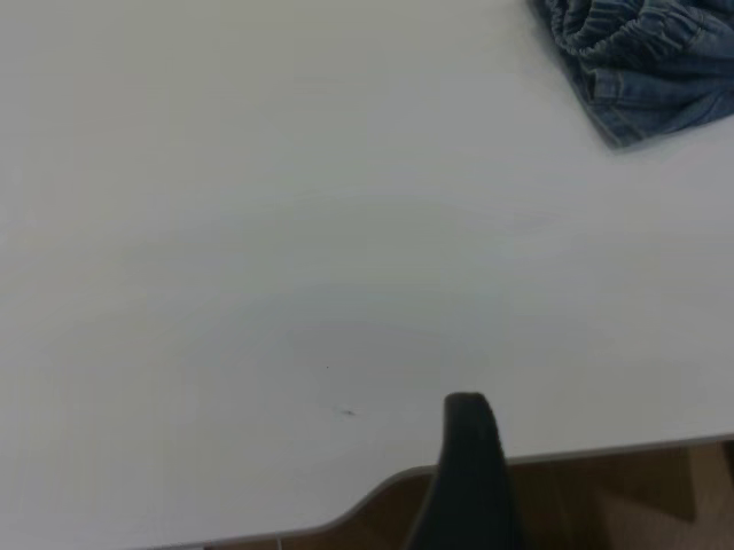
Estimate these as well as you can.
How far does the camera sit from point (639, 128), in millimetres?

488

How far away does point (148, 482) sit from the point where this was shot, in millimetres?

379

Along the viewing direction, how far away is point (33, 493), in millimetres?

377

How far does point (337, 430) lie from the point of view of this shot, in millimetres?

390

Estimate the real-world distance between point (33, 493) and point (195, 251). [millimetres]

166

